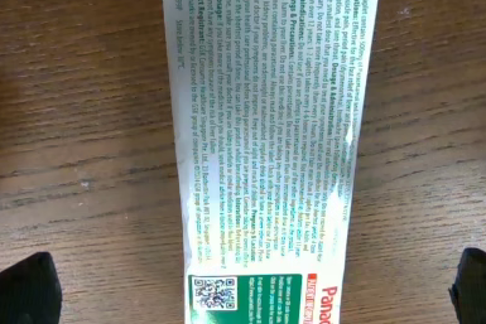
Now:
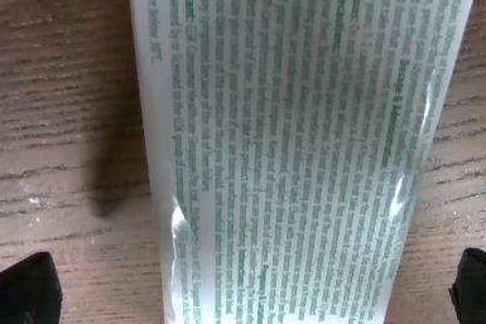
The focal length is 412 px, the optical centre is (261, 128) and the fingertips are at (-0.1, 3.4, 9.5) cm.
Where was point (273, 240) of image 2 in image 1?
[259, 190]
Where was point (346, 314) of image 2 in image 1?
[315, 250]
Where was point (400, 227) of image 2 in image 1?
[346, 180]
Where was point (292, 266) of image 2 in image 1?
[273, 211]
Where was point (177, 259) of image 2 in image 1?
[193, 205]
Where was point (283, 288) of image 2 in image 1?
[268, 228]
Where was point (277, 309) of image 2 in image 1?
[264, 246]
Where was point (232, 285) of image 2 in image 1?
[232, 227]
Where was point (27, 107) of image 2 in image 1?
[84, 112]
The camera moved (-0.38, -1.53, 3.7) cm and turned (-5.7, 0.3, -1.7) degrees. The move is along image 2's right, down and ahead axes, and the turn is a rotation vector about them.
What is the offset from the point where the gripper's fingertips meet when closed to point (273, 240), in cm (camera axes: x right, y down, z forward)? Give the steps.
In image 1: (259, 190)
Lens distortion: small
Corrected for the turn = (259, 190) rotated by (5.7, -0.3, 1.7) degrees = (256, 148)
Disparity in y = 148 - 240 = -92 px
Pixels from centre = 148 - 128 = 20 px
Depth = (focal length * move down - pixels from centre * move ahead) / disparity = (412 * (-1.53) - 20 * 3.7) / (-92) = (-630.36 - 74) / (-92) = -704.36 / (-92) = 7.7 cm
Right of the camera = (x - centre x) * depth / focal length = (273 - 261) * 7.7 / 412 = 0.2 cm
Down from the camera = (y - centre y) * depth / focal length = (240 - 128) * 7.7 / 412 = 2.1 cm
Offset = (right, down, depth) - fingertips = (0.2, 2.1, 7.7) - (-0.1, 3.4, 9.5) = (0.3, -1.3, -1.8) cm
Is that point where the fingertips would close? no
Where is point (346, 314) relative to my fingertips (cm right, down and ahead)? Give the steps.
In image 1: (315, 250)
Lens distortion: small
Corrected for the turn = (315, 250) rotated by (5.7, -0.3, 1.7) degrees = (309, 208)
Disparity in y = 208 - 314 = -106 px
Pixels from centre = 208 - 128 = 80 px
Depth = (focal length * move down - pixels from centre * move ahead) / disparity = (412 * (-1.53) - 80 * 3.7) / (-106) = (-630.36 - 296) / (-106) = -926.36 / (-106) = 8.7 cm
Right of the camera = (x - centre x) * depth / focal length = (346 - 261) * 8.7 / 412 = 1.8 cm
Down from the camera = (y - centre y) * depth / focal length = (314 - 128) * 8.7 / 412 = 3.9 cm
Offset = (right, down, depth) - fingertips = (1.8, 3.9, 8.7) - (-0.1, 3.4, 9.5) = (1.9, 0.5, -0.8) cm
Is that point where the fingertips would close? yes
